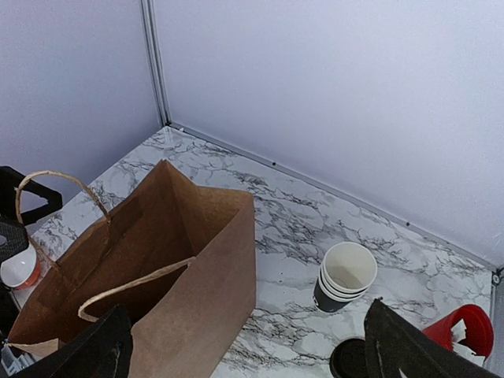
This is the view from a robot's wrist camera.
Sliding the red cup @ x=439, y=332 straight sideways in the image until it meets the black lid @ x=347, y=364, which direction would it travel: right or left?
Left.
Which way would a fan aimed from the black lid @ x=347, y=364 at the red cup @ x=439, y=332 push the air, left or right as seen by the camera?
Right.
